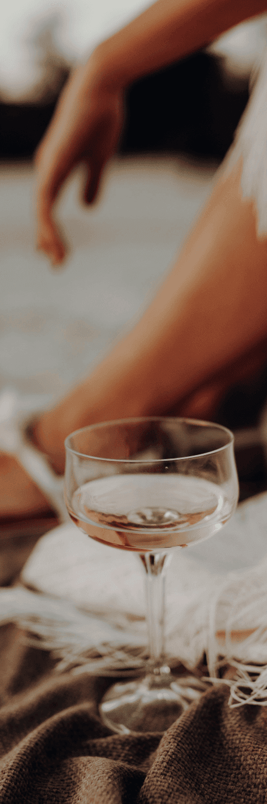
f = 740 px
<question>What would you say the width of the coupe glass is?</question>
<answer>roughly 77 millimeters</answer>
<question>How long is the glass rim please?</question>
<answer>roughly 96 millimeters</answer>
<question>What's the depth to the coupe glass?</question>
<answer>roughly 376 millimeters</answer>
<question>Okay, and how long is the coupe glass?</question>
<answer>roughly 164 millimeters</answer>
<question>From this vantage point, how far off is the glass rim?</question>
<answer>roughly 415 millimeters</answer>
